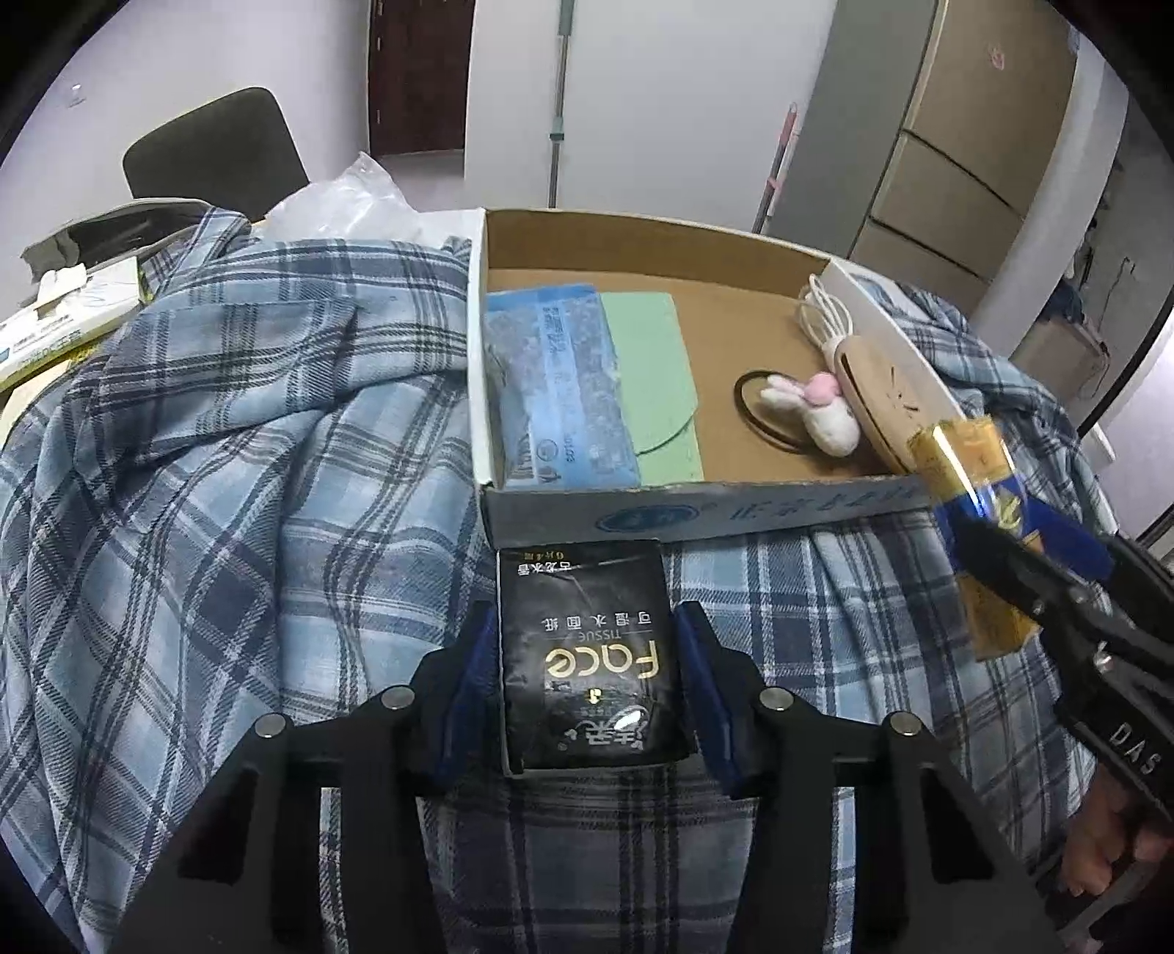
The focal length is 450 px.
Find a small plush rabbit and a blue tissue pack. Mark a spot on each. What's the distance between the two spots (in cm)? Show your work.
Small plush rabbit: pixel (821, 405), depth ≈ 17.4 cm
Blue tissue pack: pixel (552, 356), depth ≈ 12.9 cm
Offset across the image ≈ 11.2 cm
Depth offset = 17.4 − 12.9 = 4.5 cm
Straight-line distance = √(offset across the image² + depth offset²) = √(11.2² + 4.5²) = 12.1 cm
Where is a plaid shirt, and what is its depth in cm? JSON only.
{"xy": [279, 412], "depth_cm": 14.2}
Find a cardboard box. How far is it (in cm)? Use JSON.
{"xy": [735, 286], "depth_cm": 26.7}
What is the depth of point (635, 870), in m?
0.093
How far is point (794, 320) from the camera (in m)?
0.259
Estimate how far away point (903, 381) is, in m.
0.196
